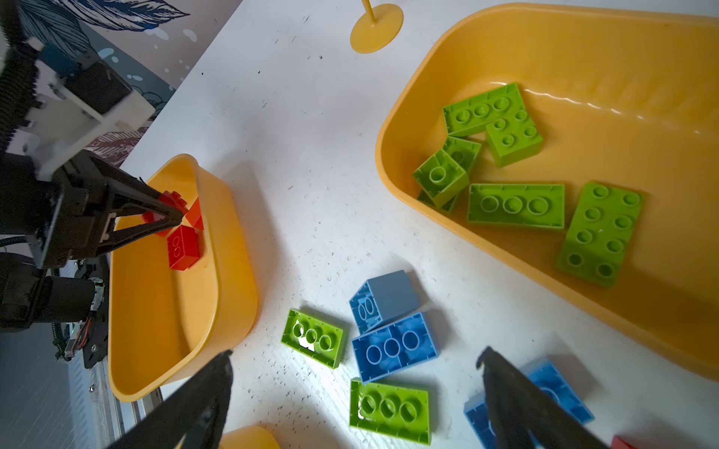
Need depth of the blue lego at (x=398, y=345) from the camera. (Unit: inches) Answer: Looks like 8.1 in.
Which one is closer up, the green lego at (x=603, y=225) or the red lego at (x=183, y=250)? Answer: I'd say the green lego.
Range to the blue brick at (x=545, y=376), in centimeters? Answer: The camera is 15.8 cm from the blue brick at (x=545, y=376).
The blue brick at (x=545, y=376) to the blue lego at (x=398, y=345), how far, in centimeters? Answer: Best guess: 9.7 cm.
